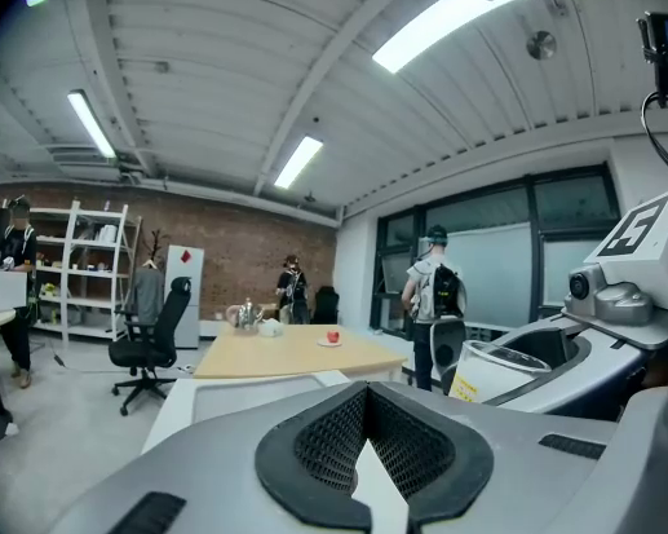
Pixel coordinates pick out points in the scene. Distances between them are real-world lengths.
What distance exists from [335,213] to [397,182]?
5.998 ft

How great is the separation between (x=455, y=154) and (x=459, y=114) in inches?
25.31

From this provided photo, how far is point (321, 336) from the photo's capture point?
52.67 inches

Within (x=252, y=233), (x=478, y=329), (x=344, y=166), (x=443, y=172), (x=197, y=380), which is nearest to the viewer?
(x=197, y=380)

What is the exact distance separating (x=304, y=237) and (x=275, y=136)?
2297 millimetres

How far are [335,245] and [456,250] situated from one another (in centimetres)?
272.5

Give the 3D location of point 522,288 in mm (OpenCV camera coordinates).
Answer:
(2004, 195, 1518)

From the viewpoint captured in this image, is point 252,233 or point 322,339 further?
point 252,233

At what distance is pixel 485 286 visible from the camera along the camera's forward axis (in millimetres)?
1909

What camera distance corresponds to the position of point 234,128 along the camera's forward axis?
6.730 ft

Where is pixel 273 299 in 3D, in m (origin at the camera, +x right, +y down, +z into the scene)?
(-1.191, 0.615, 3.757)

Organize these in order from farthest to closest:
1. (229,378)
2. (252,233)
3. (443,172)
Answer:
(252,233), (443,172), (229,378)

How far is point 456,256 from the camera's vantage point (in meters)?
2.30

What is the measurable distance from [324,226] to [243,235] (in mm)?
1725

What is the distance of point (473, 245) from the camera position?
6.900ft

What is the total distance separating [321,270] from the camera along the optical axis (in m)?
4.29

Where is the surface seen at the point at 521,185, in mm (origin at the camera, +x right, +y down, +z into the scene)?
(2128, -1028, 1603)

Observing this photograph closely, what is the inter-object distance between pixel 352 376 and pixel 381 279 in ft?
9.59

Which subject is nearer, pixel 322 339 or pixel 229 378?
pixel 229 378

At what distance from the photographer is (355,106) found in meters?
1.66

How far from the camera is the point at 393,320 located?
326.1 cm

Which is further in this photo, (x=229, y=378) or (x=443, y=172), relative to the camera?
(x=443, y=172)

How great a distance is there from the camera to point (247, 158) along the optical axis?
8.781 feet
